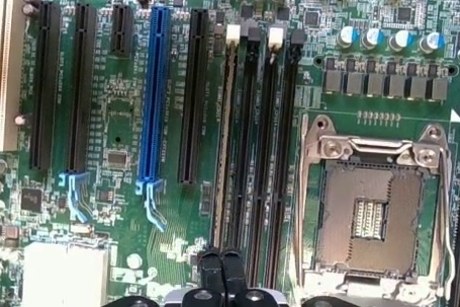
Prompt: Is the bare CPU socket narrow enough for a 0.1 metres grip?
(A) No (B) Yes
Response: (B) Yes

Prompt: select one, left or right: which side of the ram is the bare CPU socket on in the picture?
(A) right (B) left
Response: (A) right

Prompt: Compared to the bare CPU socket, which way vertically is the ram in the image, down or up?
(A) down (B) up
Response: (B) up

